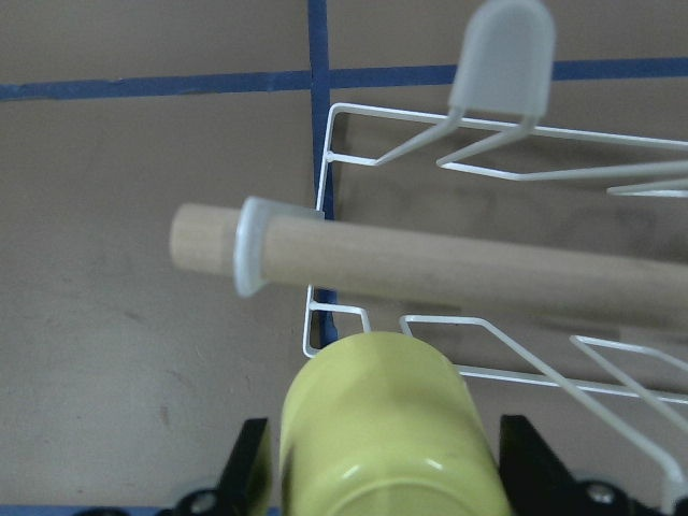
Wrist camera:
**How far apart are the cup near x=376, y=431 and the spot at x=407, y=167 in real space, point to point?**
That's roughly 16.9 cm.

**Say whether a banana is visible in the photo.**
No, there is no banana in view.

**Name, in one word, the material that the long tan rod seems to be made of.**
Wood

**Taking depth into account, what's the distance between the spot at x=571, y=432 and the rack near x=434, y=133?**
approx 17.7 cm

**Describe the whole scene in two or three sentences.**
A yellow-green, cup-like object sits between dark gripper fingers at the bottom of the view. Behind it is a white wire rack with a long wooden rod in front of it. The grey-brown surface below is marked with strips of blue tape.

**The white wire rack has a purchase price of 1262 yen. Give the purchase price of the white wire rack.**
1262 yen

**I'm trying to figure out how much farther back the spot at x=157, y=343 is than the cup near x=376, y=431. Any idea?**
The gap is 15.3 cm.

